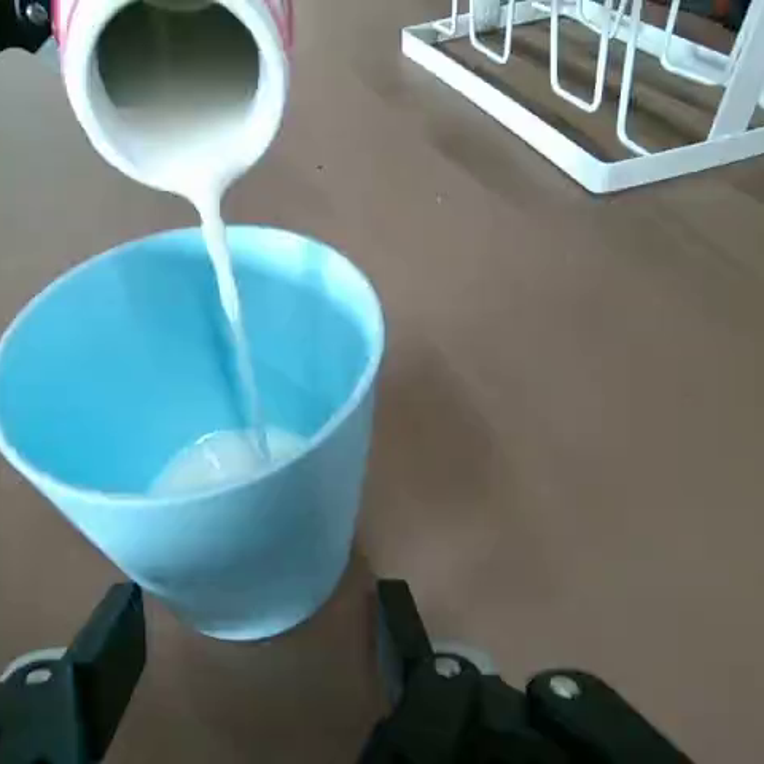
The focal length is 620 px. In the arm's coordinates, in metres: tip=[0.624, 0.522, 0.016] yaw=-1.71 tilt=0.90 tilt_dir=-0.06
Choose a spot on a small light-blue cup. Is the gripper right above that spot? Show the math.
Small light-blue cup: at (110, 373)
Spot straight below the gripper: (270, 617)
Offset right in the image ≈ -0.030 m
Offset up in the image ≈ 0.033 m
Image right, in the arm's axes = (cos(yaw), sin(yaw)) = (cos(-1.71), sin(-1.71)) = (-0.139, -0.990)
Image up, in the arm's axes = (-sin(yaw), cos(yaw)) = (0.990, -0.139)
Move = offset right · image right + offset up · image up = -0.030 · (-0.139, -0.990) + 0.033 · (0.990, -0.139) = (0.037, 0.025) m
New position = tip + move = (0.624, 0.522) + (0.037, 0.025) = (0.661, 0.547) m
Length of the move = √(0.037² + 0.025²) = 0.045 m
Lined up (within 0.02 m)? 0.045 ≥ 0.02, so no
